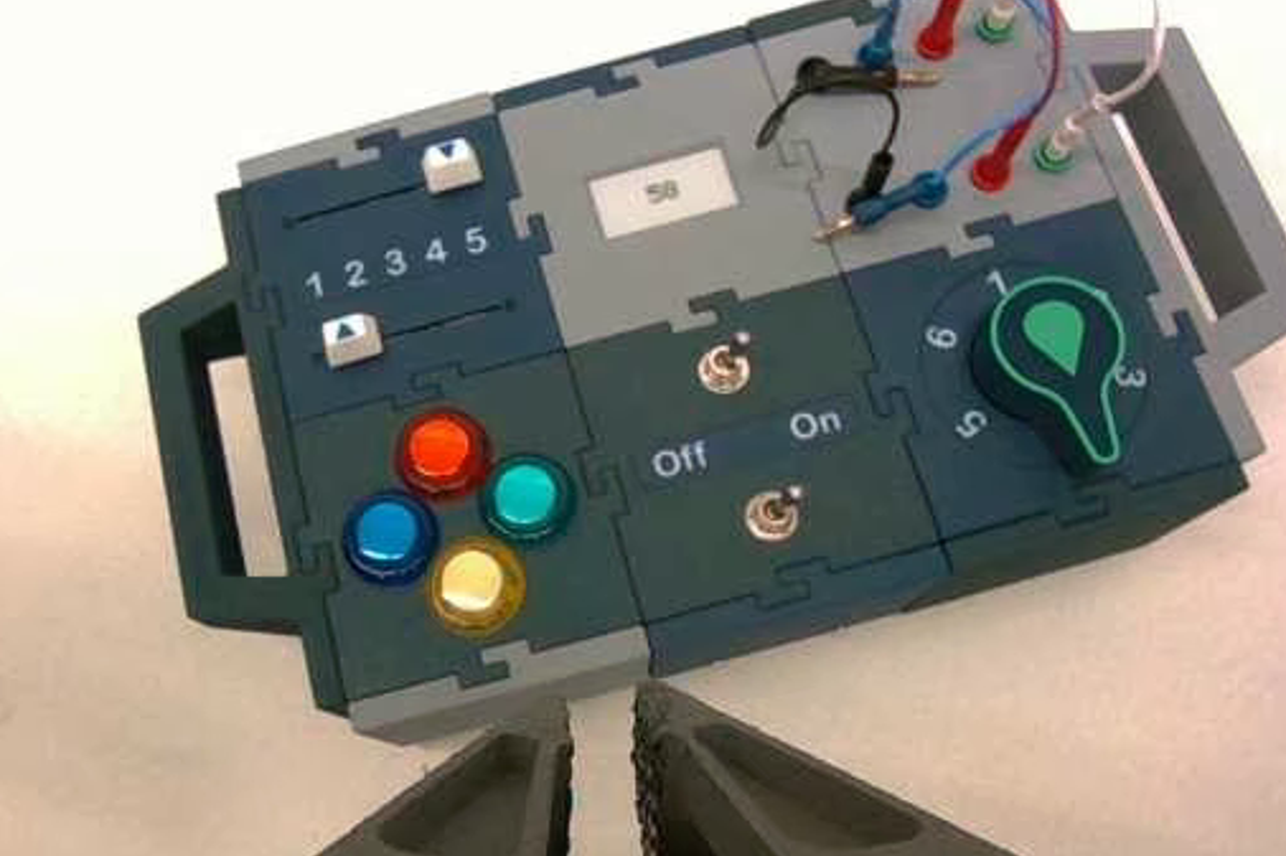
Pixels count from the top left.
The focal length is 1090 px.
How wide is the yellow button at pixel [476, 585] from the gripper's point of view? Use centimetres.
Answer: Roughly 3.0 cm.
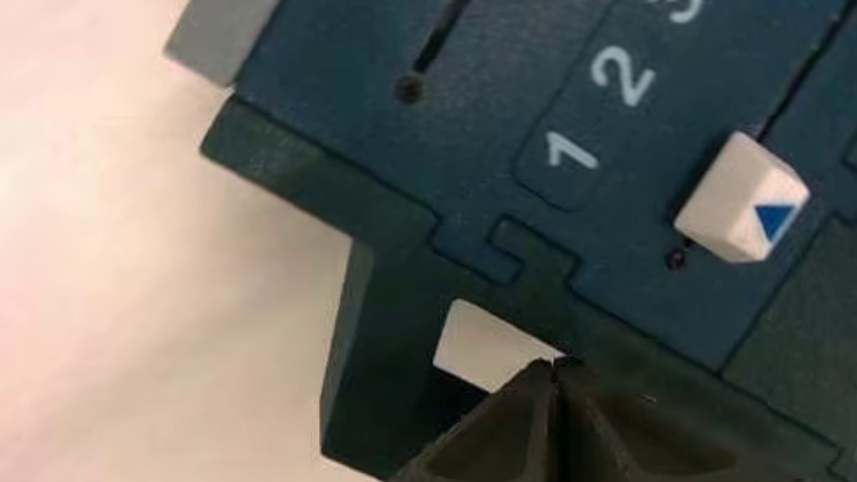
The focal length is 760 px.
How wide is the bottom switch from the gripper's point of view? Use centimetres.
Answer: Roughly 1.6 cm.
